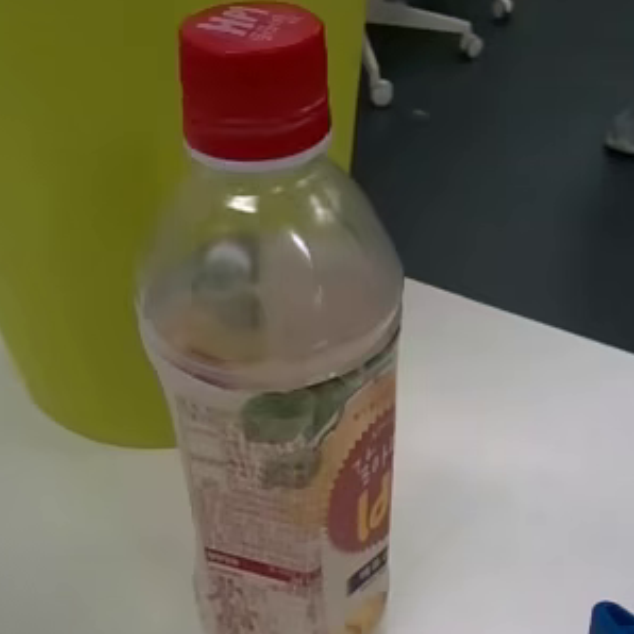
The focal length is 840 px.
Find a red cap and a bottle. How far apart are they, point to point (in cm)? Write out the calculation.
Red cap: pixel (260, 77), depth ≈ 16.0 cm
Bottle: pixel (271, 309), depth ≈ 18.3 cm
Offset in the image plane ≈ 4.2 cm
Depth offset = 18.3 − 16.0 = 2.3 cm
Straight-line distance = √(offset in the image plane² + depth offset²) = √(4.2² + 2.3²) = 4.8 cm
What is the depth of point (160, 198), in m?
0.276
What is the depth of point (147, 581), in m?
0.323
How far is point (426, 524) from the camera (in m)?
0.337
